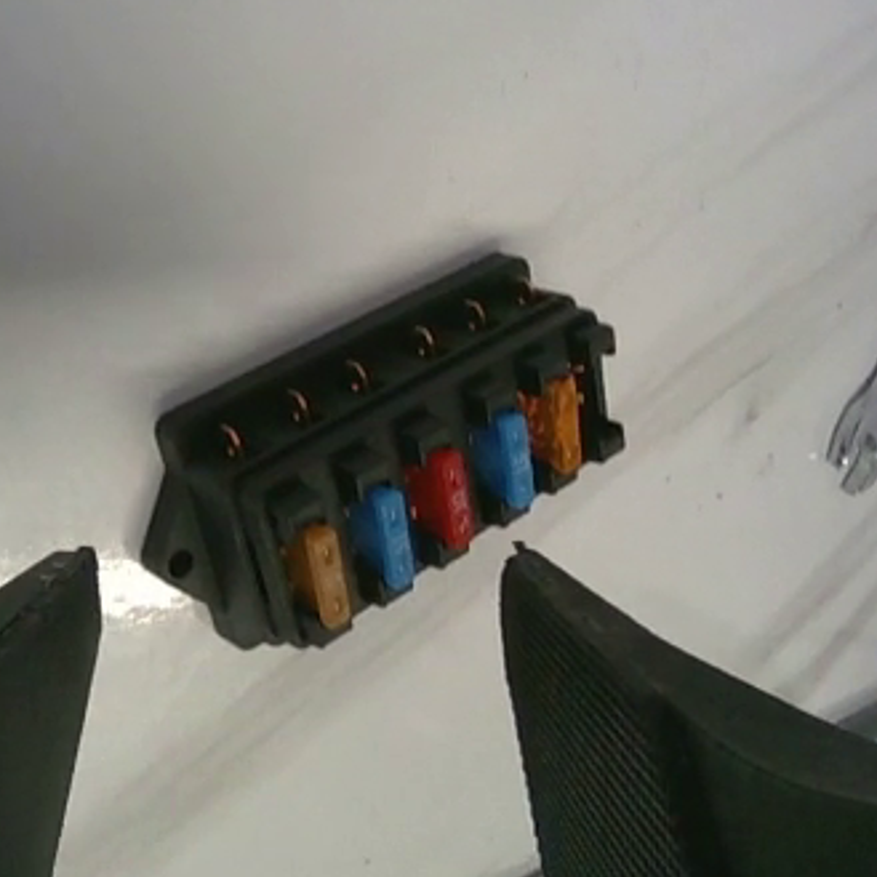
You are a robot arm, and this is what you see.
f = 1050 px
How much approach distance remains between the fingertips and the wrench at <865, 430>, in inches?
5.8 in

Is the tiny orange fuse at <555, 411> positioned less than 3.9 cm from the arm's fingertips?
no

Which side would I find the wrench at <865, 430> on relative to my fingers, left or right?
right

